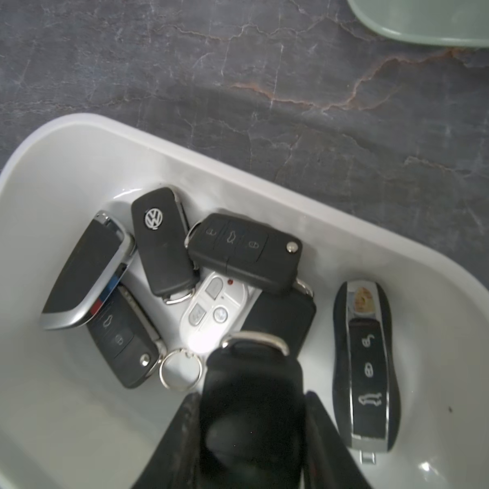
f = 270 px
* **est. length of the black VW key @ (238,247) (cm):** 6.5
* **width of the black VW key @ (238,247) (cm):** 3.3
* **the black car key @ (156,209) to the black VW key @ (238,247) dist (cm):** 6.0
